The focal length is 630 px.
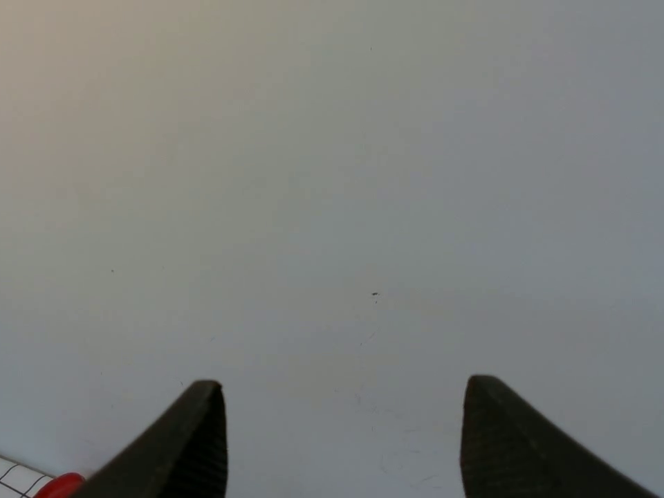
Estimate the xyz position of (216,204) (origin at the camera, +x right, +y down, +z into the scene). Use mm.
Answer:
(-93, -36, 506)

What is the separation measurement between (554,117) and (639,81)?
4.7 centimetres

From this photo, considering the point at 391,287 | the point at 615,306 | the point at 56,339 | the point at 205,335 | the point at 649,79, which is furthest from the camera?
the point at 56,339

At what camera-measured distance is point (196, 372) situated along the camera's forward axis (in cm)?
61.8

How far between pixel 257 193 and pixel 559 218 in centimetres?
21.9

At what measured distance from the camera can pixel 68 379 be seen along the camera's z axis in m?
0.715

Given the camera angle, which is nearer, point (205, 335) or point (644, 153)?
point (644, 153)

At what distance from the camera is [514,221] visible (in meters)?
0.413

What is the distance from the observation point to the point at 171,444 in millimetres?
89

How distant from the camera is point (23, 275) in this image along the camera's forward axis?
65.5cm

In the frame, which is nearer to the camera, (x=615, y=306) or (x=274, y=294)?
(x=615, y=306)

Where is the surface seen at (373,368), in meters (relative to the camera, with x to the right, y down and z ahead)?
(0.034, 0.099, 0.520)

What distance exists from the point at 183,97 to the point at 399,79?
0.170m

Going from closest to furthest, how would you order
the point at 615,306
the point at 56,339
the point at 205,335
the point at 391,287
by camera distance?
the point at 615,306
the point at 391,287
the point at 205,335
the point at 56,339

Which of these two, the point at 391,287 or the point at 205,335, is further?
the point at 205,335

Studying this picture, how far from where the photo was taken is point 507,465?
9.5 centimetres

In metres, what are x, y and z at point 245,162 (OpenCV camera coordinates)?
(-0.065, -0.066, 0.476)

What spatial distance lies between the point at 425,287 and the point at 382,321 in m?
0.052

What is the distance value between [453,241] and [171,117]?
0.235 m

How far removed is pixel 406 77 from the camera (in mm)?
399

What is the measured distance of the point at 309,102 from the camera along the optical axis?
0.432 meters

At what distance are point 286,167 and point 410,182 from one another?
0.309ft

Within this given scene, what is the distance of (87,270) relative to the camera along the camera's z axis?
611 millimetres
